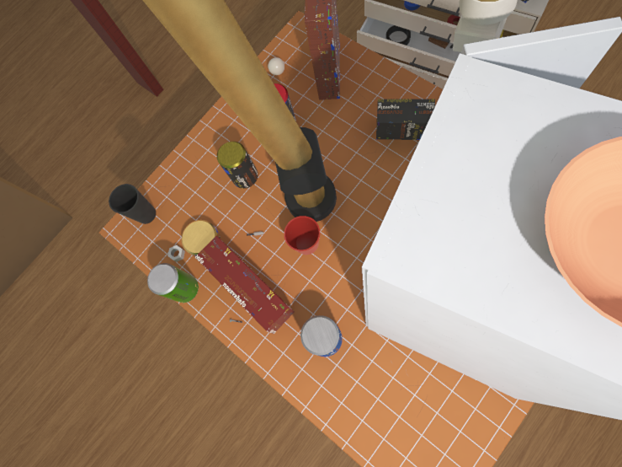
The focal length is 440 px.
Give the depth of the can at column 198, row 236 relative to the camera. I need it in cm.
99.9 cm
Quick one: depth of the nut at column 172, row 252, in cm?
102.6 cm
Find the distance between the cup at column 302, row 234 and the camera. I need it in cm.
100.1 cm
